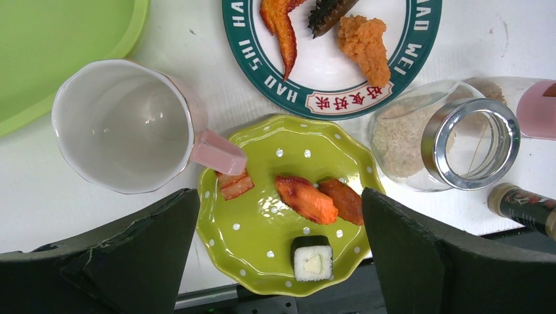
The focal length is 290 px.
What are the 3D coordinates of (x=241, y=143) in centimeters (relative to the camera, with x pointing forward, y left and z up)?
(28.1, 3.9, 1.6)

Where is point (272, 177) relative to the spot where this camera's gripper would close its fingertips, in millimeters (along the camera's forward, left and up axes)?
(145, 8, 0)

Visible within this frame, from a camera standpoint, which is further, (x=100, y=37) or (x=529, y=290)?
(x=100, y=37)

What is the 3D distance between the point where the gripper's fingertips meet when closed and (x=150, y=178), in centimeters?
9.6

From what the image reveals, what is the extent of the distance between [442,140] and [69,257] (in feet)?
0.707

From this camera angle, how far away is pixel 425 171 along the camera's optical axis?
21.6 cm

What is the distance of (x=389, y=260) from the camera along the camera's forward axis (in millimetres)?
111

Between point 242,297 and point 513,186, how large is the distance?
1.113 ft

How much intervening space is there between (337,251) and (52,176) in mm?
308

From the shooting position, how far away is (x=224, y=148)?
201 mm

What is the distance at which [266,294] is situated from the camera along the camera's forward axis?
33.2 centimetres

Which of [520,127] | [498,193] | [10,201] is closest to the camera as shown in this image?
[520,127]

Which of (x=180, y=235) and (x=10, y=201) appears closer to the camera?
(x=180, y=235)

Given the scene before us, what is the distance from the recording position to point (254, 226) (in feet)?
0.996

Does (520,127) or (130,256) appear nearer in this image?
(130,256)

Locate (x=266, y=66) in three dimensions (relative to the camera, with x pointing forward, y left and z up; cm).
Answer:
(26.9, 1.4, 8.8)

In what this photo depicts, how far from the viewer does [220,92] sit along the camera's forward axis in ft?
0.917

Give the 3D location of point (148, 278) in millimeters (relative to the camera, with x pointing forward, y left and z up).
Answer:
(95, 45, -40)

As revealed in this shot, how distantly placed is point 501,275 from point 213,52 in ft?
0.897

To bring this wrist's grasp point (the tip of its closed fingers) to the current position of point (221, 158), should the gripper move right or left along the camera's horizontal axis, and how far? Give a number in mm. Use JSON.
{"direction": "left", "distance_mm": 40}

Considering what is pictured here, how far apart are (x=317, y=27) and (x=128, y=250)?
23.5cm

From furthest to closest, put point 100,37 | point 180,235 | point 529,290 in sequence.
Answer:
point 100,37
point 180,235
point 529,290

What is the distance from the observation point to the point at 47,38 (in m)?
0.255

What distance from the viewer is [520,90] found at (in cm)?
23.3

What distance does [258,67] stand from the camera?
0.865 feet

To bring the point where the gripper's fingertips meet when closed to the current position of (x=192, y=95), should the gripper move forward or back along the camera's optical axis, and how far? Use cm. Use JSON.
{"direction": "forward", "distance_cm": 6.4}

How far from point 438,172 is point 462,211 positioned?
0.565 ft
